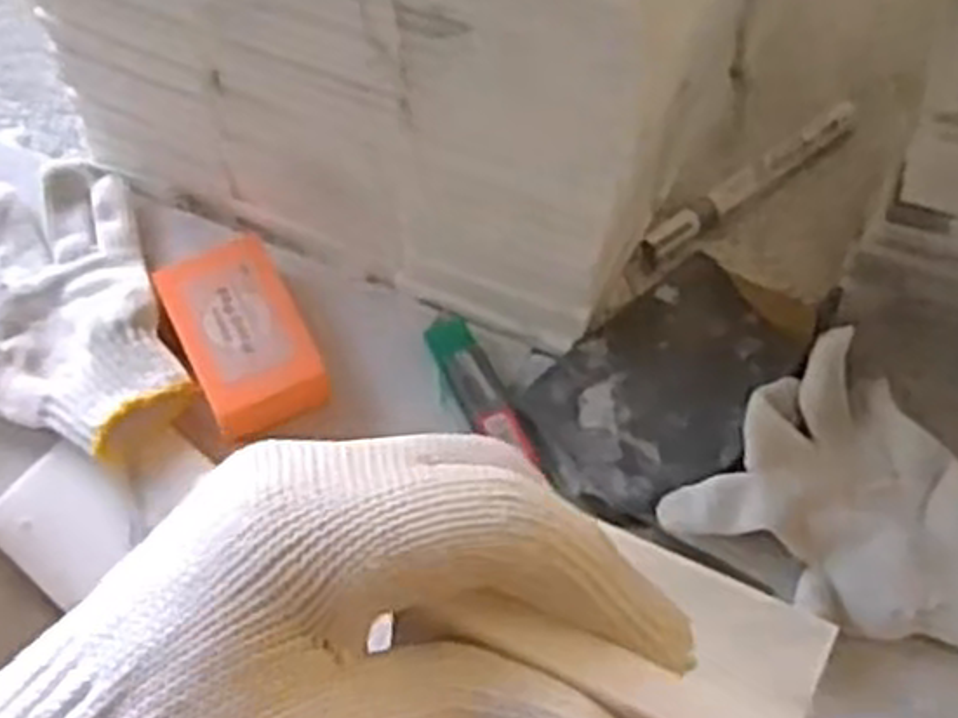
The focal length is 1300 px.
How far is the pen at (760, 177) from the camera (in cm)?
69.3
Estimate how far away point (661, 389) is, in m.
0.639
